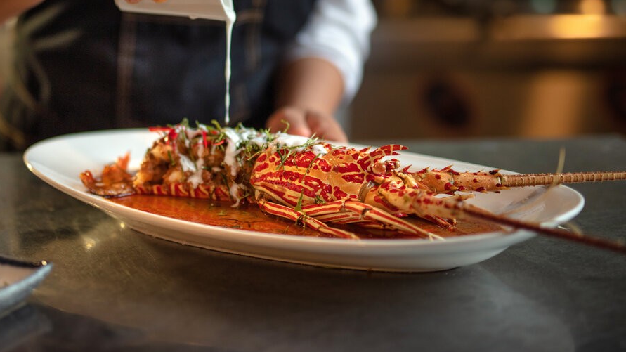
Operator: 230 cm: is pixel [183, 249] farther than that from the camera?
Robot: No
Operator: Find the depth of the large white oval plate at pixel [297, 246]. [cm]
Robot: 89.5
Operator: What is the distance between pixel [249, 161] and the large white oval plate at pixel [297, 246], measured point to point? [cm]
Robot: 20.9
